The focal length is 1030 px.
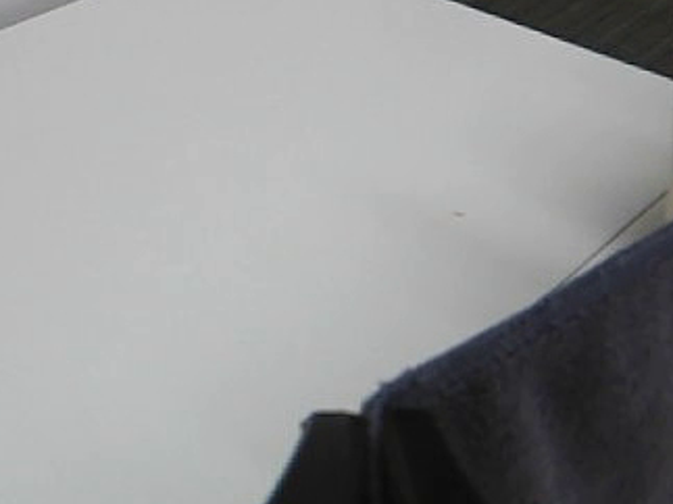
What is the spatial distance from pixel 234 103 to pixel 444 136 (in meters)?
0.190

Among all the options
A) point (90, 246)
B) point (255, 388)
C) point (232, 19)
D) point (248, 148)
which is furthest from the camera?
point (232, 19)

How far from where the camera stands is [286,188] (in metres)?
0.788

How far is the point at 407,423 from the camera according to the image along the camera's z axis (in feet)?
0.368

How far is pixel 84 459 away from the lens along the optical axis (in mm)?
586

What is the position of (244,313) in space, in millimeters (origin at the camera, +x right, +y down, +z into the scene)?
(-60, 40, 676)

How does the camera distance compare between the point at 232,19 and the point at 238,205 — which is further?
the point at 232,19

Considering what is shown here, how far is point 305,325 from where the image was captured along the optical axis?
66.3 cm

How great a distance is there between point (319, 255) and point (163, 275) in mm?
108

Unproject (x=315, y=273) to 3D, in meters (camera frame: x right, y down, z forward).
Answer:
(-0.014, 0.015, 0.704)

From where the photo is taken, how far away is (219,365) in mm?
639

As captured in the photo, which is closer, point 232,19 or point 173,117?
point 173,117

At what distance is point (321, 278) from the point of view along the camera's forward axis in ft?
2.302

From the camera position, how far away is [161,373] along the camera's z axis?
0.635m

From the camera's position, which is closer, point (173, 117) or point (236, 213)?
point (236, 213)

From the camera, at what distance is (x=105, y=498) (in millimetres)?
563

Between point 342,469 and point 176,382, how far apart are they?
21.28 inches

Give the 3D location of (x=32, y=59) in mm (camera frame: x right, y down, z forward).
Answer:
(-285, -181, 970)

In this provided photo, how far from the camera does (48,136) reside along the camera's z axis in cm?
86.2

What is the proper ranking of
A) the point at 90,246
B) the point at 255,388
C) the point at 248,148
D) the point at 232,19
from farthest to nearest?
1. the point at 232,19
2. the point at 248,148
3. the point at 90,246
4. the point at 255,388

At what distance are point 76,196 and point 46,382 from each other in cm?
19.8

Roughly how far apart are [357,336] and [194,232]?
6.44 inches

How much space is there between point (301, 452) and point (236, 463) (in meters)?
0.486
